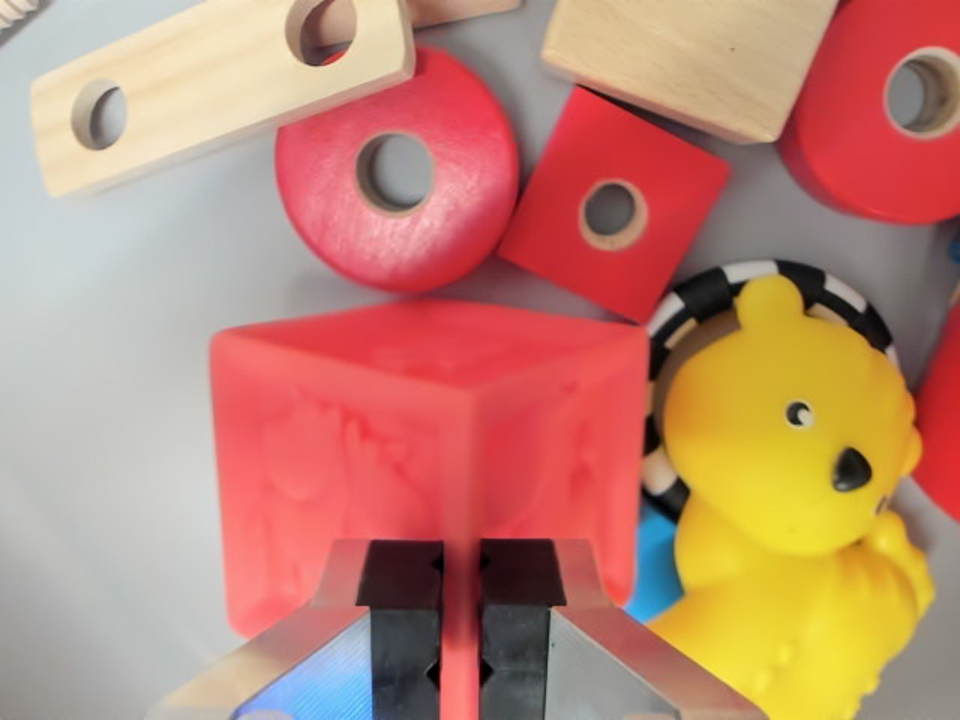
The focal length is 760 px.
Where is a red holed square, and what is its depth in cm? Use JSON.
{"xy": [602, 146], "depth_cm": 14.8}
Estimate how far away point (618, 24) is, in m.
0.132
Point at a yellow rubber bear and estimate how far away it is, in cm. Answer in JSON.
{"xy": [791, 438], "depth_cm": 13.4}
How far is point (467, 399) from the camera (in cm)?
9.9
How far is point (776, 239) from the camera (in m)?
0.162
